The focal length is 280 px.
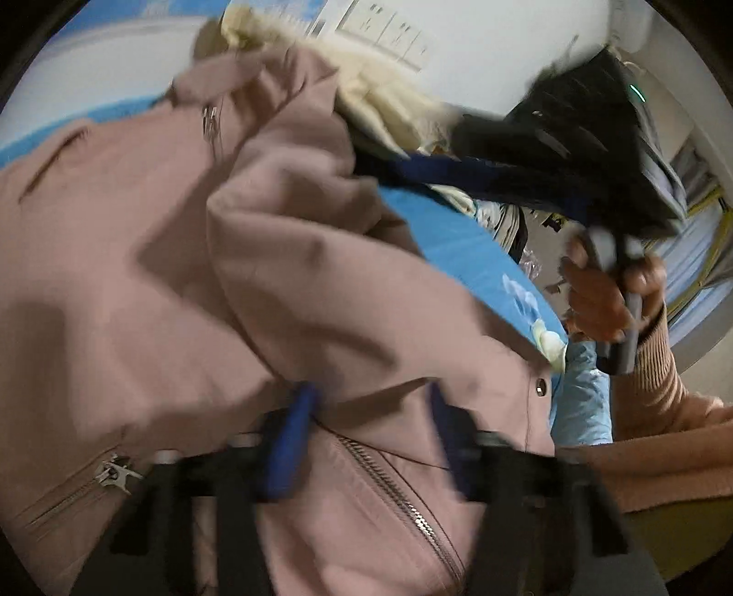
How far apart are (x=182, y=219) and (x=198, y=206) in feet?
0.055

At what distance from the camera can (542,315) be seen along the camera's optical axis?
0.403 m

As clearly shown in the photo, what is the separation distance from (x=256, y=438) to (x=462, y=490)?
6.9 centimetres

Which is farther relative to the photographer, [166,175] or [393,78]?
[393,78]

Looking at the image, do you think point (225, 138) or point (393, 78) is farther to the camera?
point (393, 78)

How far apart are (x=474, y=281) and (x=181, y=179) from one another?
0.341 meters

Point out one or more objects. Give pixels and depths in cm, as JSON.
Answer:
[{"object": "pink jacket", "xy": [193, 257], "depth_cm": 15.4}]

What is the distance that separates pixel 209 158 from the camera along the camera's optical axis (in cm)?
17.9

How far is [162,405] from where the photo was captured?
110mm

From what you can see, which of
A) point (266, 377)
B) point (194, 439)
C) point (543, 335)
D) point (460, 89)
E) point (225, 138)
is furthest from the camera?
point (460, 89)

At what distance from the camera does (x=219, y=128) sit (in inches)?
7.15

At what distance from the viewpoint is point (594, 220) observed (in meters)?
0.111

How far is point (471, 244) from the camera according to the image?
0.392 metres

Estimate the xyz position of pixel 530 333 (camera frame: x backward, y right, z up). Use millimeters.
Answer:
(-353, 234, -26)

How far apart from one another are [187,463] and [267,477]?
1.17 inches

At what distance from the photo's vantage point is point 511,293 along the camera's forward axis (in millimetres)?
378

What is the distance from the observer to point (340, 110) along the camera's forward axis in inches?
9.47

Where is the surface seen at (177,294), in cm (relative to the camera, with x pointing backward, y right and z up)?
(-14.0, -11.1, 1.2)
